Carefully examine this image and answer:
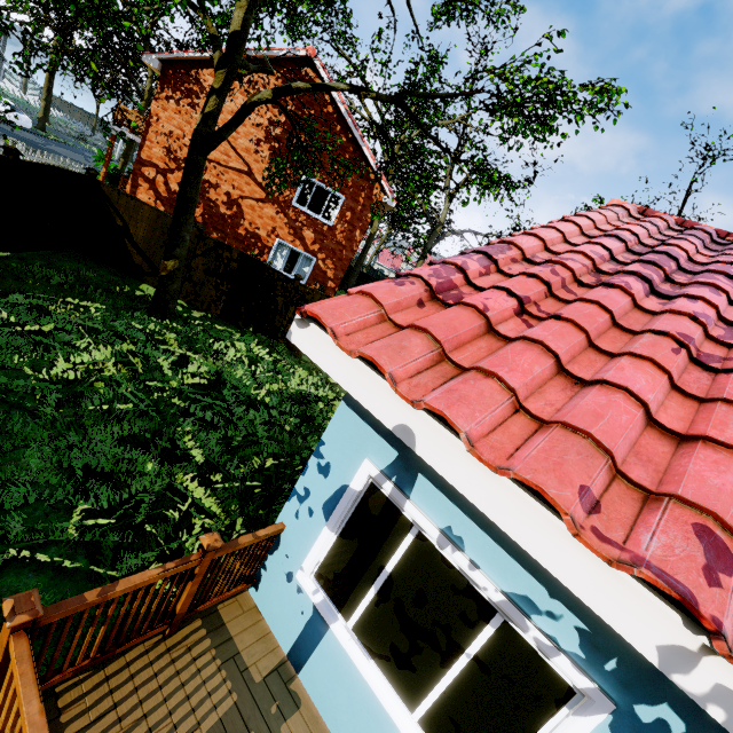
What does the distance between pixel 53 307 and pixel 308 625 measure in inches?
351

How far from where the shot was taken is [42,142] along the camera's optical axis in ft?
91.7

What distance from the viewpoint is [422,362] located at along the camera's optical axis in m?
2.30

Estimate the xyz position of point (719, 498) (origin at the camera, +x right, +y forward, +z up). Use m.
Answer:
(1.58, 1.64, -0.59)

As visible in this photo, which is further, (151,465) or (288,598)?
(151,465)

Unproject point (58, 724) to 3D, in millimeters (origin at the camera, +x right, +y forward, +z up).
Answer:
(-2006, 2391, -2335)

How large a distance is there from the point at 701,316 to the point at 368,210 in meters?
15.5

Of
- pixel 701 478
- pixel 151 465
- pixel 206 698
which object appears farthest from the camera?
pixel 151 465

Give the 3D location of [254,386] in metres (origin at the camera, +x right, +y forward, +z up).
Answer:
(-2.81, 9.23, -0.51)

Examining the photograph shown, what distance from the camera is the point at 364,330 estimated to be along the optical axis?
101 inches

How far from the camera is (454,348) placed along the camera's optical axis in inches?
96.8

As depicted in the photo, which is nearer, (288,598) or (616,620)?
(616,620)

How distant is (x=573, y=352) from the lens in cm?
254

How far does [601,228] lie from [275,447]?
6.93 meters

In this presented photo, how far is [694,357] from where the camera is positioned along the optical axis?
268cm

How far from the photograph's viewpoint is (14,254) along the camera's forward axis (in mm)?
9383

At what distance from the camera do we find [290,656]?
3385mm

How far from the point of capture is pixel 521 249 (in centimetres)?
383

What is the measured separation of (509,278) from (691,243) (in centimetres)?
299

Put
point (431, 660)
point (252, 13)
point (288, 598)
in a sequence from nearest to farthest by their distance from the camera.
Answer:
point (431, 660)
point (288, 598)
point (252, 13)

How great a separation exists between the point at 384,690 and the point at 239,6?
12.1 m

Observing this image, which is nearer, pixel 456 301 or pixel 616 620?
pixel 616 620

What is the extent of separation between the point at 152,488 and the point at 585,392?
18.0 ft
